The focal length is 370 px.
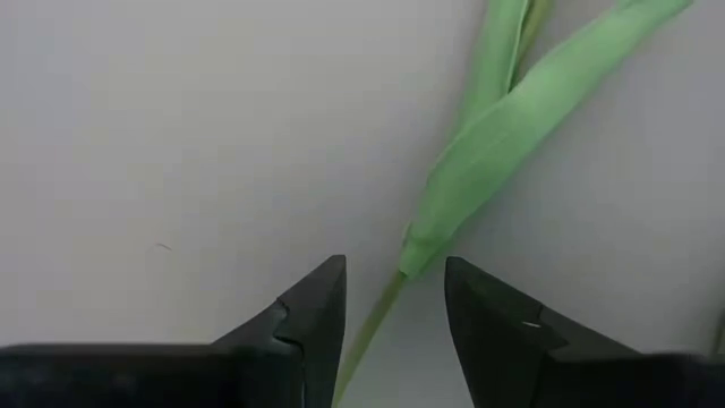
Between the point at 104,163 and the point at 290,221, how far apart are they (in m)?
0.076

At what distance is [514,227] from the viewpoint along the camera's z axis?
11.4cm

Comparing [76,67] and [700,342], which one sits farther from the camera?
[76,67]

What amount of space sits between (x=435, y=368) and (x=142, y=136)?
0.436 ft

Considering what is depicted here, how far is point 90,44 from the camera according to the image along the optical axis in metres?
0.133

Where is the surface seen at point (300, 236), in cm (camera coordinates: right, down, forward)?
(-2.2, 1.0, 12.7)

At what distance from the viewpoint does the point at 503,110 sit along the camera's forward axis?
0.100 m

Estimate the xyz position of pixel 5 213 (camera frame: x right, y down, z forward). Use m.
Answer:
(-0.145, 0.003, 0.146)

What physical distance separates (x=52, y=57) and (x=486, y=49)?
0.511ft

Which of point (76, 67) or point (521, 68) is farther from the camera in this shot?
point (76, 67)

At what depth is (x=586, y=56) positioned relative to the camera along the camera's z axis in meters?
0.098

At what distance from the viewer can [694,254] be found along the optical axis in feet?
0.349

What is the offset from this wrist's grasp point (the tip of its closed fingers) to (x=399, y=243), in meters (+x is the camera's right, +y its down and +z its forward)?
(0.001, -0.006, 0.012)

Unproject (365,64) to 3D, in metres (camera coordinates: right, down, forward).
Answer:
(0.000, -0.046, 0.117)

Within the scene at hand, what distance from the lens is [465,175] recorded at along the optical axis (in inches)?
4.11

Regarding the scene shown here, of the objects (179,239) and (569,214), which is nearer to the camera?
(569,214)

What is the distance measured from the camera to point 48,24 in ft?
0.442

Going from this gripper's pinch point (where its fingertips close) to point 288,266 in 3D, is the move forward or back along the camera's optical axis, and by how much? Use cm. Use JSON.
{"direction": "forward", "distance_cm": 2.0}

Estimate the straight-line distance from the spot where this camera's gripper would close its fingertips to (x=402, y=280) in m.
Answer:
0.014

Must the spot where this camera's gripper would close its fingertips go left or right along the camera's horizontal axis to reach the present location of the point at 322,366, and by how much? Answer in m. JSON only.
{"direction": "left", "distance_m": 0.019}

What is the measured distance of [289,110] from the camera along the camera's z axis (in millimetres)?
123

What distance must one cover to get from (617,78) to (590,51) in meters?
0.016

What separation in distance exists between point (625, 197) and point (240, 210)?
4.87 inches

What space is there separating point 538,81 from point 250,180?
0.095 meters

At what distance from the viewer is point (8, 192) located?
0.476 ft
